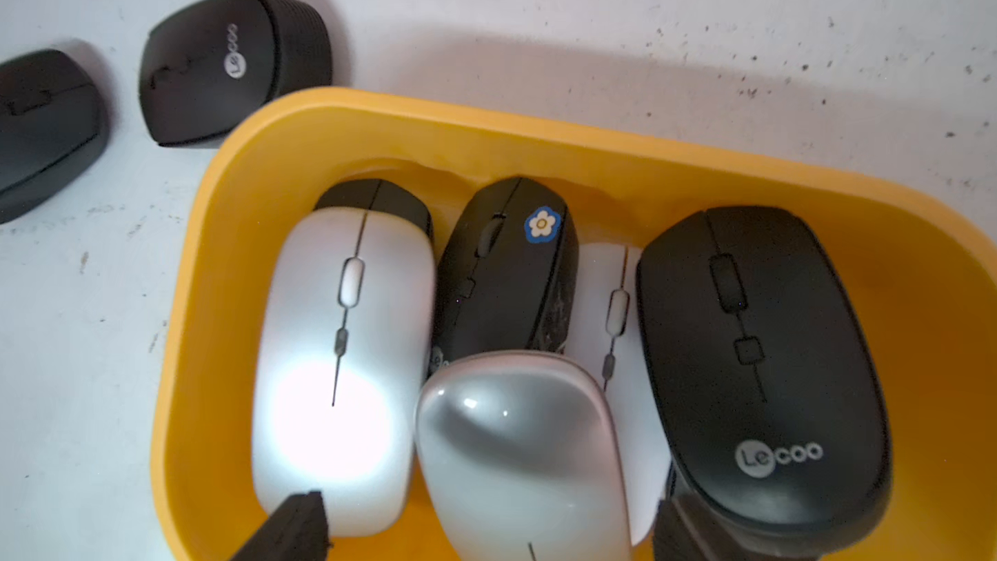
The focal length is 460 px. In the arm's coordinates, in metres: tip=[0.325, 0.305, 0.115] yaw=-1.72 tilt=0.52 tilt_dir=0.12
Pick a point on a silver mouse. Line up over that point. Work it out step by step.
Silver mouse: at (518, 462)
Going straight down, the gripper lands at: (523, 456)
Error right in the picture ≈ -0.001 m
Error up in the picture ≈ -0.001 m
Picture right, in the arm's axes = (cos(yaw), sin(yaw)) = (cos(-1.72), sin(-1.72)) = (-0.149, -0.989)
Picture up, in the arm's axes = (-sin(yaw), cos(yaw)) = (0.989, -0.149)
Move = error right × picture right + error up × picture up = -0.001 × (-0.149, -0.989) + (-0.001) × (0.989, -0.149) = (-0.001, 0.001) m
New position = tip + move = (0.325, 0.305) + (-0.001, 0.001) = (0.324, 0.306) m
Distance to move = √((-0.001)² + 0.001²) = 0.001 m
Lined up before the move (within 0.02 m)? 0.001 < 0.02, so yes
